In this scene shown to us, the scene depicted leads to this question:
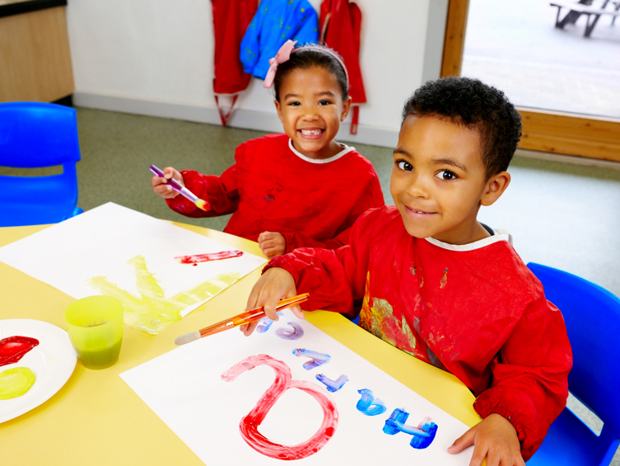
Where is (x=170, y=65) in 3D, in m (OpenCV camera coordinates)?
(-0.90, -1.08, 3.49)

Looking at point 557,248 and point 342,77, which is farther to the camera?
point 557,248

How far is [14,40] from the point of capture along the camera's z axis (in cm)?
317

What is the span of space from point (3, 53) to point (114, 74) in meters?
0.68

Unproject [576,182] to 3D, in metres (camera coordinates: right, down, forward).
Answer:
(1.45, -0.27, 2.88)

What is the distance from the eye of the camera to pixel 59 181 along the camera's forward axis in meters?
1.75

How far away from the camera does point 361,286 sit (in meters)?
0.99

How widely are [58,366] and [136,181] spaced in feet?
7.15

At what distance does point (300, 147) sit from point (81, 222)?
0.53 metres

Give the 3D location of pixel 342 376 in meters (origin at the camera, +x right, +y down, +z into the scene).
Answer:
(0.04, 0.20, 0.74)

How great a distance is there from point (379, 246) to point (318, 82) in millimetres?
511

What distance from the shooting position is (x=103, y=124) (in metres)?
3.50

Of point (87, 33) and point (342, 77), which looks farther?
point (87, 33)

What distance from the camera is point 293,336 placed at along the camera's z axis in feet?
2.70

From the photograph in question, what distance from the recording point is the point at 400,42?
118 inches

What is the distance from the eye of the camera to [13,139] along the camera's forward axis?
65.3 inches

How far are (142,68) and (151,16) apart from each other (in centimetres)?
35

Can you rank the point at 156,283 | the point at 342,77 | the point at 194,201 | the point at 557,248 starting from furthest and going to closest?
the point at 557,248, the point at 342,77, the point at 194,201, the point at 156,283

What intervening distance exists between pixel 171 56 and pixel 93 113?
2.32 feet

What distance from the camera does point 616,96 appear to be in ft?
9.79

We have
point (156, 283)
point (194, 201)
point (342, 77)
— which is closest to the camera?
point (156, 283)

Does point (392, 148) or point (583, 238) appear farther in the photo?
point (392, 148)

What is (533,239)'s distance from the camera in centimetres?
234
